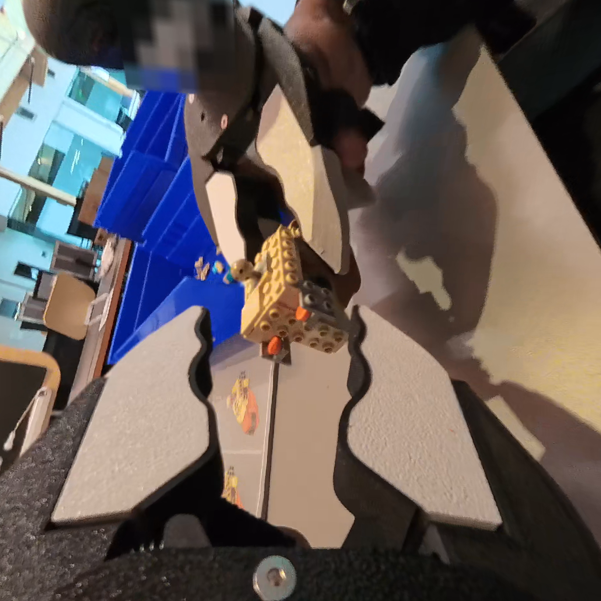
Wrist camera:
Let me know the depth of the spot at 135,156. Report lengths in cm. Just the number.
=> 61.7
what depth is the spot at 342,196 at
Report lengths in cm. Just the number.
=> 16.9
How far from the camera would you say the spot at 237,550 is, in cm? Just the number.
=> 4.8
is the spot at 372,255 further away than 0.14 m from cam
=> Yep
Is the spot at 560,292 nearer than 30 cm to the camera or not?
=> Yep
